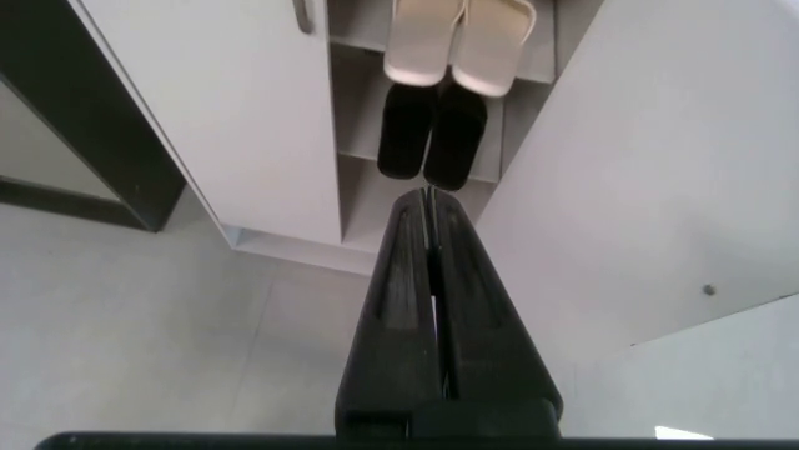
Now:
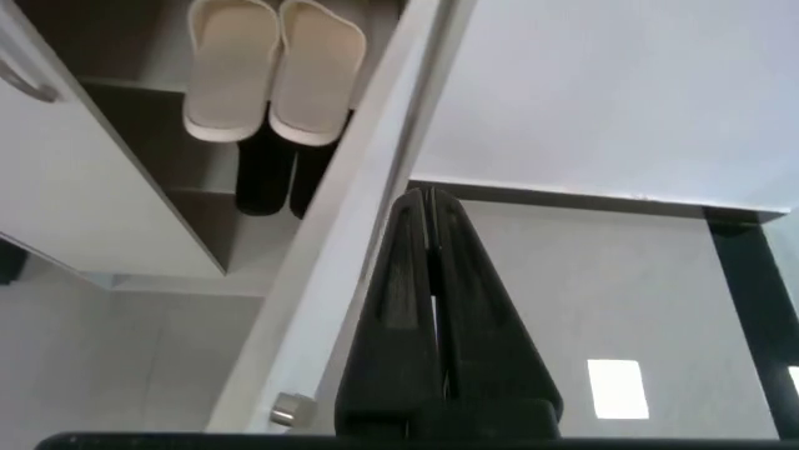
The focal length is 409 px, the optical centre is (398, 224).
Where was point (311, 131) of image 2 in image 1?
[489, 83]
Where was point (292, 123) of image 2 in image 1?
[473, 74]
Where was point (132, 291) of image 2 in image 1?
[252, 253]
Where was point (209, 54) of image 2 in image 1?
[404, 21]
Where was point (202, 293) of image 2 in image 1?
[311, 262]
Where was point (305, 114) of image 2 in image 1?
[481, 69]
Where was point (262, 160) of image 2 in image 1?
[406, 130]
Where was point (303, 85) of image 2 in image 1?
[480, 49]
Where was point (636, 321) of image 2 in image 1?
[735, 350]
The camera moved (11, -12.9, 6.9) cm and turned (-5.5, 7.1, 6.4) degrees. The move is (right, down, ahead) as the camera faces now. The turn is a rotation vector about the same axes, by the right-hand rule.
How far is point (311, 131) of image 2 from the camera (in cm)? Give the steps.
In image 1: (489, 83)
Lens distortion: small
Without the rotation = (489, 83) rotated by (5.5, -7.1, -6.4) degrees = (421, 34)
Parallax in x = 421 - 311 = 110 px
Pixels from centre = 421 - 398 = 23 px
Depth = (focal length × move right - pixels from centre × move ahead) / parallax = (409 × 11 - 23 × 6.9) / 110 = (4499 - 158.7) / 110 = 4340.3 / 110 = 39.5 cm
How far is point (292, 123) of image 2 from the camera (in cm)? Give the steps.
In image 1: (473, 74)
Lens distortion: small
Without the rotation = (473, 74) rotated by (5.5, -7.1, -6.4) degrees = (404, 25)
Parallax in x = 404 - 292 = 112 px
Pixels from centre = 404 - 398 = 6 px
Depth = (focal length × move right - pixels from centre × move ahead) / parallax = (409 × 11 - 6 × 6.9) / 112 = (4499 - 41.4) / 112 = 4457.6 / 112 = 39.8 cm
